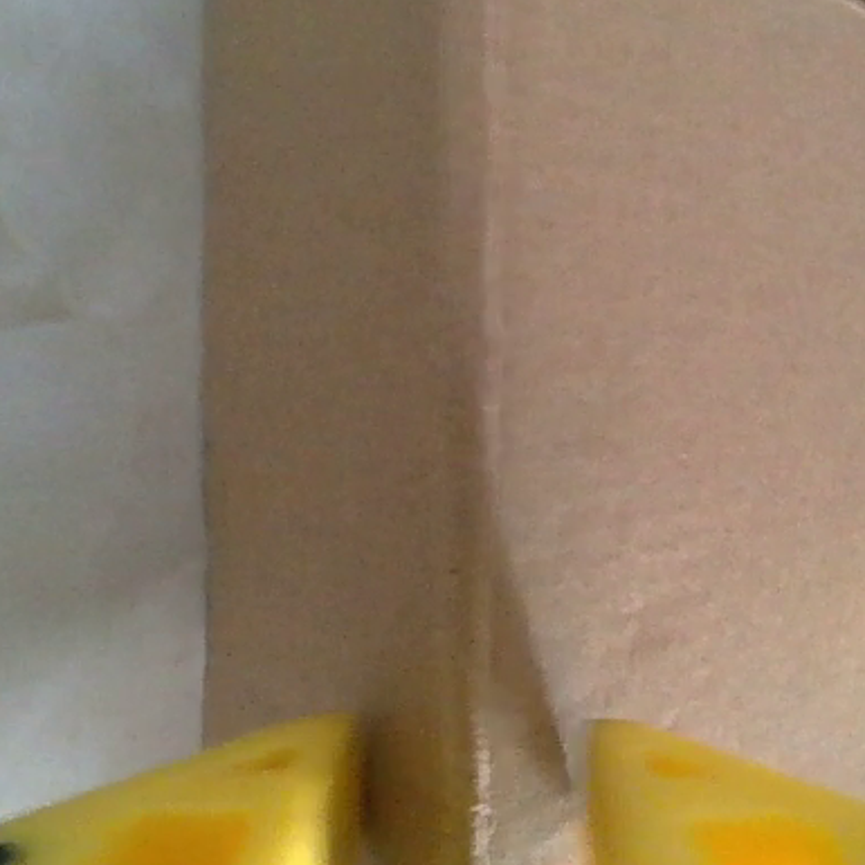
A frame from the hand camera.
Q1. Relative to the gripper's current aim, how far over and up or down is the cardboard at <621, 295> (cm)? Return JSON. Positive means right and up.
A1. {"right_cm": 1.6, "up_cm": 4.4}

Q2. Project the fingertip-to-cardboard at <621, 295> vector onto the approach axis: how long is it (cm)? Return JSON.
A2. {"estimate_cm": 2.3}

